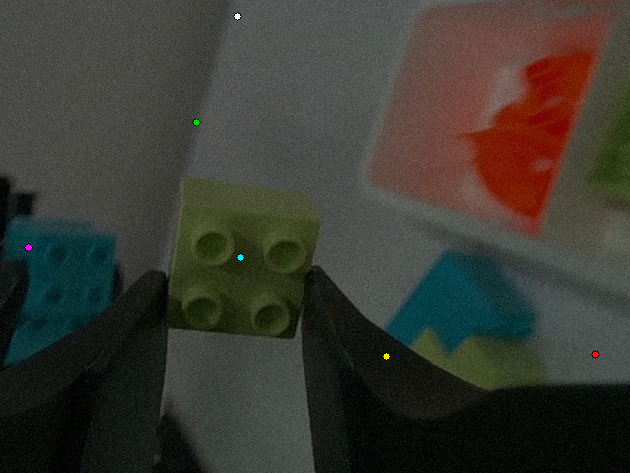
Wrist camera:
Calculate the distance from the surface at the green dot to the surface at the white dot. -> ~16.0 cm
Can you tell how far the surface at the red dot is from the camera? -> ~24.4 cm
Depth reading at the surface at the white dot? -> ~62.4 cm
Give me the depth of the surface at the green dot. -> ~73.2 cm
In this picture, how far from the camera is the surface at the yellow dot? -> ~9.0 cm
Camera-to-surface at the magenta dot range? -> ~21.9 cm
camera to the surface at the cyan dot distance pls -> ~12.9 cm
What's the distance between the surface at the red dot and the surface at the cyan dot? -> ~17.7 cm
